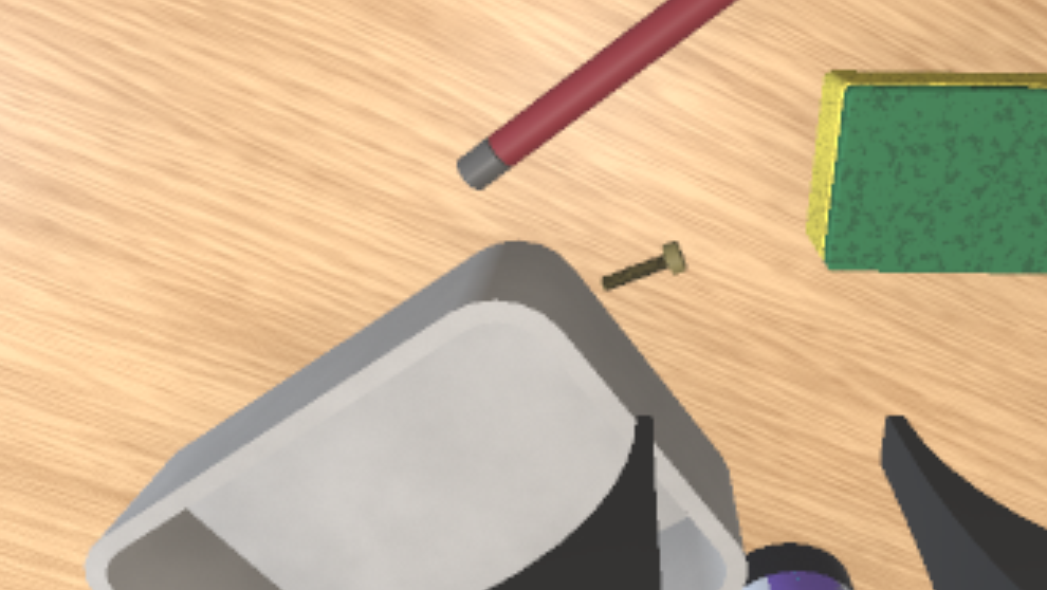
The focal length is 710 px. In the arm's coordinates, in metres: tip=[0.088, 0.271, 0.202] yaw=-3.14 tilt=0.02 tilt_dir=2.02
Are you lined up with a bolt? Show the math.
Bolt: pixel (648, 268)
Spot straight below the gripper: (704, 217)
Gap right in the picture ≈ -0.020 m
Gap up in the picture ≈ -0.016 m
Picture right, in the arm's axes = (cos(yaw), sin(yaw)) = (cos(-3.14), sin(-3.14)) = (-1.000, -0.002)
Picture up, in the arm's axes = (-sin(yaw), cos(yaw)) = (0.002, -1.000)
Move = gap right × picture right + gap up × picture up = -0.020 × (-1.000, -0.002) + (-0.016) × (0.002, -1.000) = (0.020, 0.016) m
Goal = tip + move = (0.088, 0.271) + (0.020, 0.016) = (0.108, 0.287) m
Length of the move = √(0.020² + 0.016²) = 0.026 m
Lined up (within 0.02 m)? 0.026 ≥ 0.02, so no
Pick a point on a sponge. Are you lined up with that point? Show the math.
Sponge: pixel (975, 172)
Spot straight below the gripper: (704, 217)
Gap right in the picture ≈ 0.077 m
Gap up in the picture ≈ 0.026 m
Picture right, in the arm's axes = (cos(yaw), sin(yaw)) = (cos(-3.14), sin(-3.14)) = (-1.000, -0.002)
Picture up, in the arm's axes = (-sin(yaw), cos(yaw)) = (0.002, -1.000)
Move = gap right × picture right + gap up × picture up = 0.077 × (-1.000, -0.002) + 0.026 × (0.002, -1.000) = (-0.077, -0.026) m
Goal = tip + move = (0.088, 0.271) + (-0.077, -0.026) = (0.011, 0.245) m
Length of the move = √((-0.077)² + (-0.026)²) = 0.081 m
Lined up (within 0.02 m)? 0.081 ≥ 0.02, so no
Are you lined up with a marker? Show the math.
Marker: pixel (642, 45)
Spot straight below the gripper: (704, 217)
Gap right in the picture ≈ -0.023 m
Gap up in the picture ≈ 0.060 m
Picture right, in the arm's axes = (cos(yaw), sin(yaw)) = (cos(-3.14), sin(-3.14)) = (-1.000, -0.002)
Picture up, in the arm's axes = (-sin(yaw), cos(yaw)) = (0.002, -1.000)
Move = gap right × picture right + gap up × picture up = -0.023 × (-1.000, -0.002) + 0.060 × (0.002, -1.000) = (0.023, -0.060) m
Goal = tip + move = (0.088, 0.271) + (0.023, -0.060) = (0.111, 0.211) m
Length of the move = √(0.023² + (-0.060)²) = 0.064 m
Lined up (within 0.02 m)? 0.064 ≥ 0.02, so no
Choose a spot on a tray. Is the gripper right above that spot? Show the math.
Tray: pixel (407, 496)
Spot straight below the gripper: (704, 217)
Gap right in the picture ≈ -0.117 m
Gap up in the picture ≈ -0.122 m
Picture right, in the arm's axes = (cos(yaw), sin(yaw)) = (cos(-3.14), sin(-3.14)) = (-1.000, -0.002)
Picture up, in the arm's axes = (-sin(yaw), cos(yaw)) = (0.002, -1.000)
Move = gap right × picture right + gap up × picture up = -0.117 × (-1.000, -0.002) + (-0.122) × (0.002, -1.000) = (0.117, 0.122) m
Goal = tip + move = (0.088, 0.271) + (0.117, 0.122) = (0.205, 0.393) m
Length of the move = √(0.117² + 0.122²) = 0.169 m
Lined up (within 0.02 m)? 0.169 ≥ 0.02, so no
